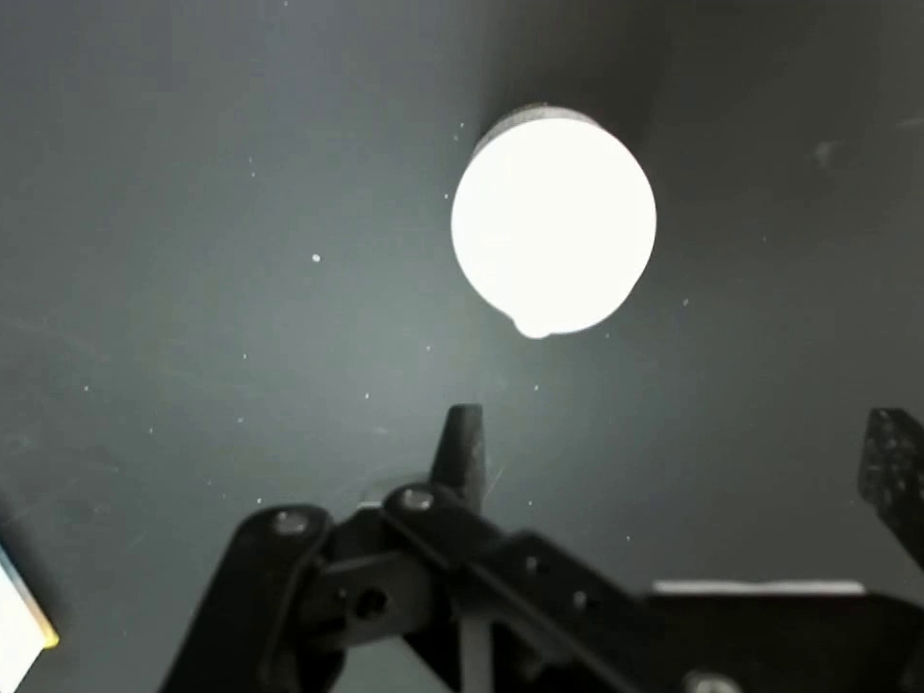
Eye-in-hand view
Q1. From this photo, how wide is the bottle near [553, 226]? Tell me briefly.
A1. It measures about 5.6 cm.

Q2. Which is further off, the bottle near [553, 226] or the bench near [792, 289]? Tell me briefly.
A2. That's the bench.

